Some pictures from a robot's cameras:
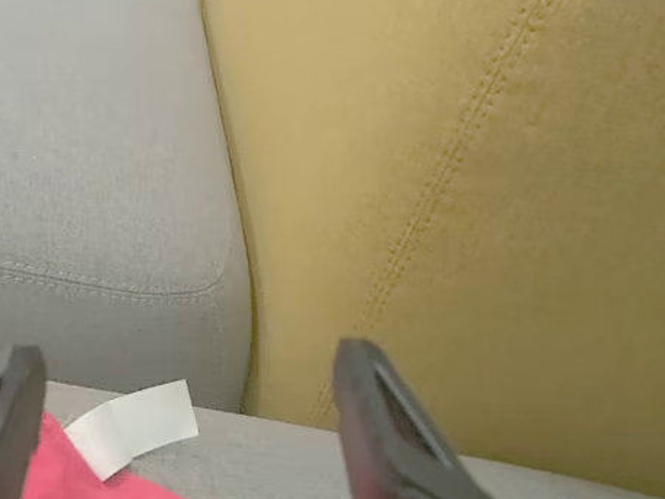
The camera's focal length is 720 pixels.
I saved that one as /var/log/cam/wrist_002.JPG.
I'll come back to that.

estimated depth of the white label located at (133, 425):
29.5 cm
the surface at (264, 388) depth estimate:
50.4 cm
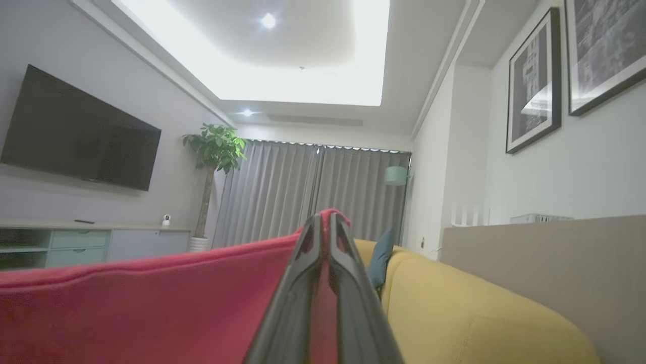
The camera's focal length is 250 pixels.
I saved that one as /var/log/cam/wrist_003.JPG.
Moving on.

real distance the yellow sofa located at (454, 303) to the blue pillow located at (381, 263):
122.8 cm
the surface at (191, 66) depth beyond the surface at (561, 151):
183.3 cm
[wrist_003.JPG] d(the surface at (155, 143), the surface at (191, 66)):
98.7 cm
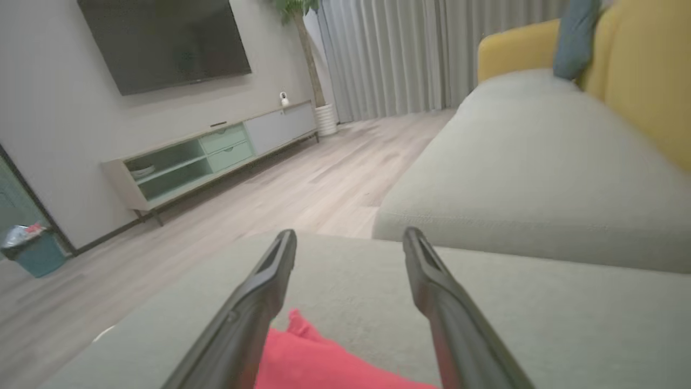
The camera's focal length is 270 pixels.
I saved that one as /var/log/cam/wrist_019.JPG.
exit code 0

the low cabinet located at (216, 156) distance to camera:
211.9 cm
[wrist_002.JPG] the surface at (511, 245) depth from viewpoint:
39.6 cm
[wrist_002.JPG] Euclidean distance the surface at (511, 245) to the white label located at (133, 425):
21.4 cm
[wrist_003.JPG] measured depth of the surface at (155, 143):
269.9 cm
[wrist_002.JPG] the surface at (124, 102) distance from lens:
61.7 cm
